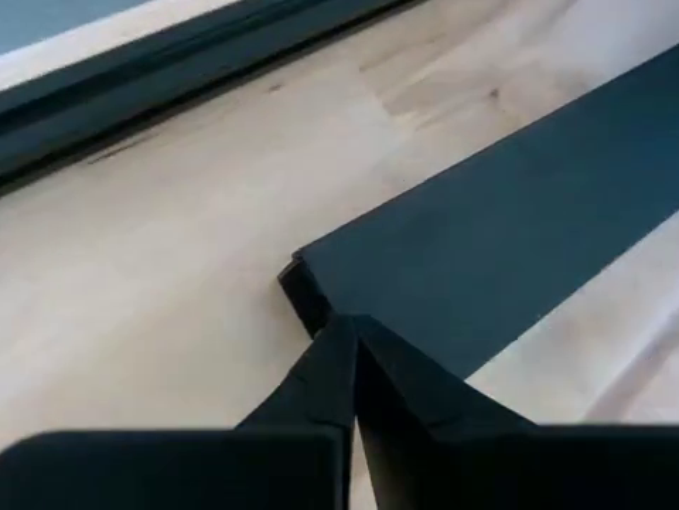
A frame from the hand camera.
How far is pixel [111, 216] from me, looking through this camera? 14.4cm
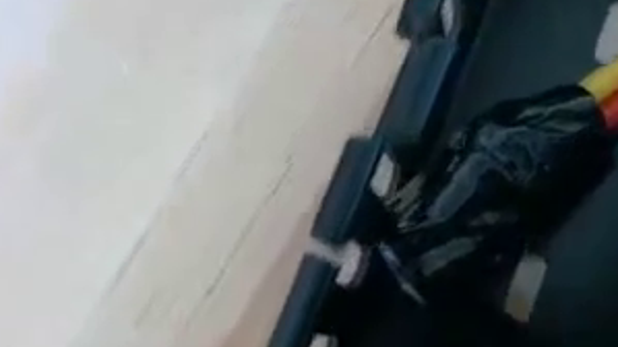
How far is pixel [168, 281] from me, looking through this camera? 12.7cm
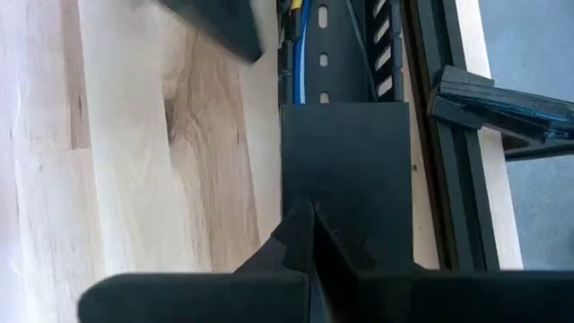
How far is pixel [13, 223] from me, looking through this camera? 16.0cm
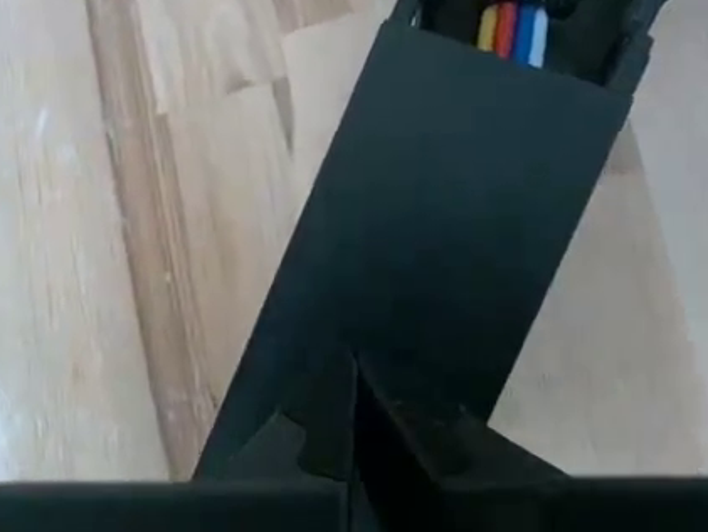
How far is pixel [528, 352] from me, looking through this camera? 14.1cm
